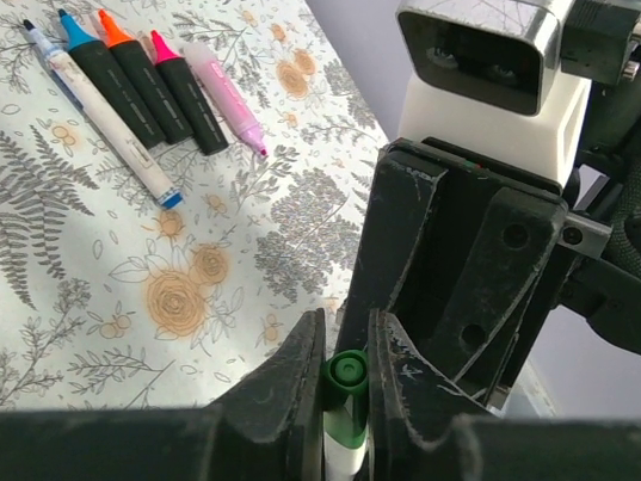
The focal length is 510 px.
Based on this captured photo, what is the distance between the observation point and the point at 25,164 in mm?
303

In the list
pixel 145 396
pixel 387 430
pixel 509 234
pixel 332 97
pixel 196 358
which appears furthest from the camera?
pixel 332 97

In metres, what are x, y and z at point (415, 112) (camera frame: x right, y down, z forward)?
(0.033, -0.043, 0.175)

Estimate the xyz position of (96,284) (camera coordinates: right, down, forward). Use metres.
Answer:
(-0.128, 0.026, 0.304)

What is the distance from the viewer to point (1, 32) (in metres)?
0.324

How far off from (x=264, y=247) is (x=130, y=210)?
108mm

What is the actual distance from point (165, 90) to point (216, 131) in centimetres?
4.6

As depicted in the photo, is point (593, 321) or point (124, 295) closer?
point (593, 321)

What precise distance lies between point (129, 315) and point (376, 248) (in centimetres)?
19.9

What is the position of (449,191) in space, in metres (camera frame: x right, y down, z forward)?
(0.042, -0.016, 0.166)

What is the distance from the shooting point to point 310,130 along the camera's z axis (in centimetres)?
51.2

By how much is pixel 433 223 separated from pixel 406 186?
1.8 cm

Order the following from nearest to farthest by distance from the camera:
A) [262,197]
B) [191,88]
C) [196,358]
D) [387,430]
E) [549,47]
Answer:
[387,430], [549,47], [196,358], [191,88], [262,197]

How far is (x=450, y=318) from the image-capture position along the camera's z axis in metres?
0.156

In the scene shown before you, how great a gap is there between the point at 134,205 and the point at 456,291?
0.250 meters

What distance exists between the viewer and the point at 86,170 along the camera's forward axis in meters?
0.328

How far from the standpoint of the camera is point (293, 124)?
0.496 m

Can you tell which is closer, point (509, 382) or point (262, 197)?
point (509, 382)

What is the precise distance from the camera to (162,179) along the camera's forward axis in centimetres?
34.8

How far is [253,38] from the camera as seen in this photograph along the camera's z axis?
1.641 feet

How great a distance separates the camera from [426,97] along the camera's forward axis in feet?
0.559

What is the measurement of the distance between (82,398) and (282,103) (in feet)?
1.047
